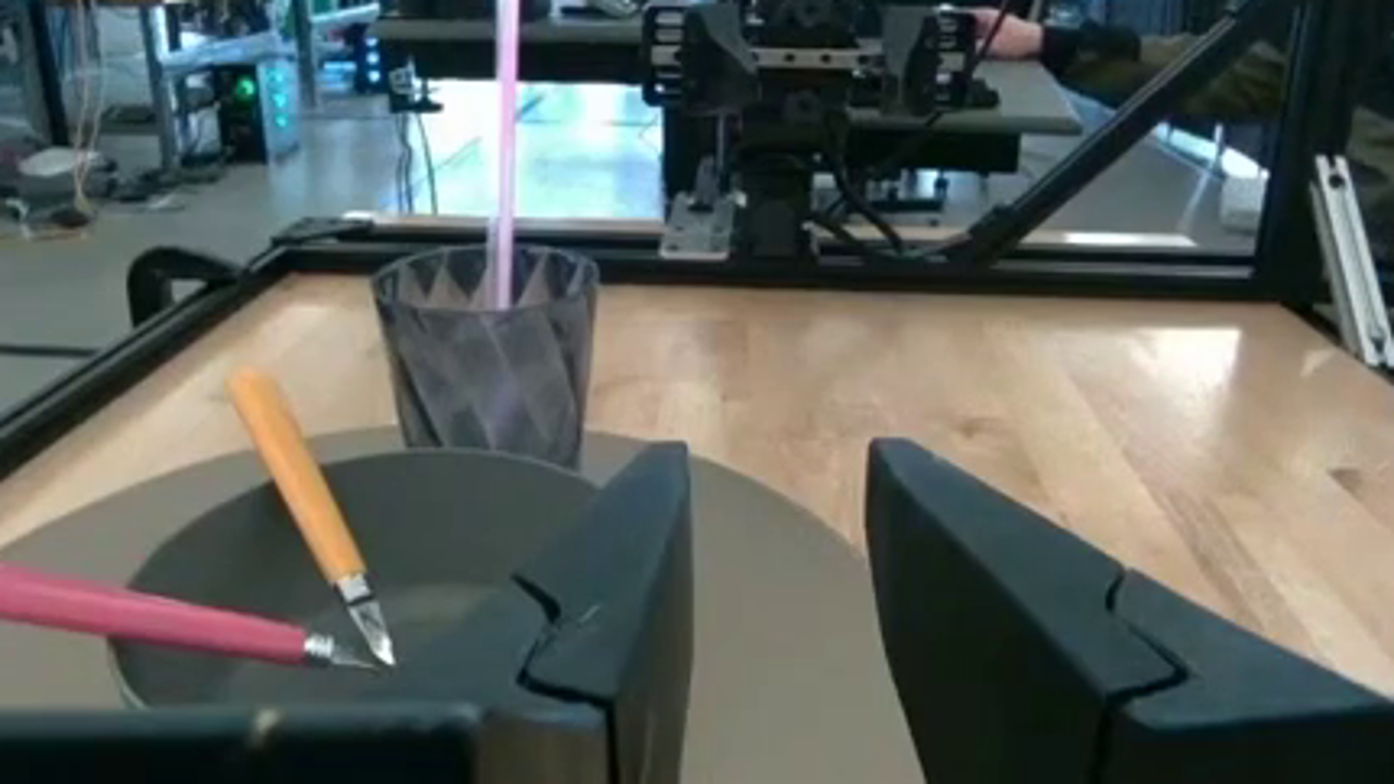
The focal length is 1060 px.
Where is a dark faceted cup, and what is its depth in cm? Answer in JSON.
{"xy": [487, 364], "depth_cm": 41.5}
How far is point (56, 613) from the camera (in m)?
0.286
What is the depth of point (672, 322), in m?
0.721
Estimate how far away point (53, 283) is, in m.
3.228
